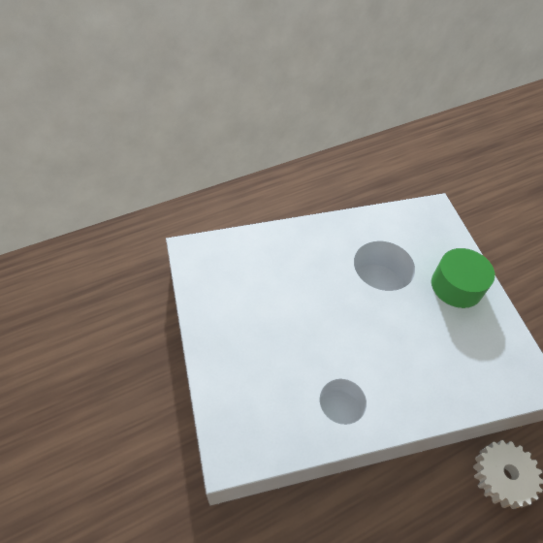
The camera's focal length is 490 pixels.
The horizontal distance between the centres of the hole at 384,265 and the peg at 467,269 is 0.048 meters.
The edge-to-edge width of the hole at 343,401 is 0.026 meters.
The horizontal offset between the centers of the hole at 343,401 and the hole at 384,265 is 0.101 meters.
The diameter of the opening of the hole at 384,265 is 0.041 meters.
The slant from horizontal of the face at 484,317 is 0 degrees.
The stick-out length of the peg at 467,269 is 0.019 meters.
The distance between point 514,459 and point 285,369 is 0.139 meters.
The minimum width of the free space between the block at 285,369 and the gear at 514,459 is 0.006 meters.
